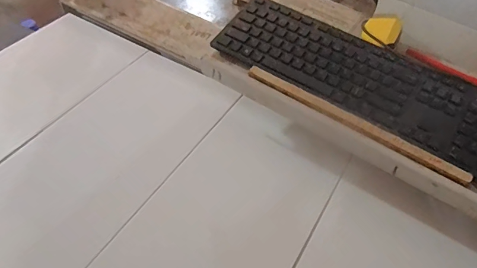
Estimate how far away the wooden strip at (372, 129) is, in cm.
50.3
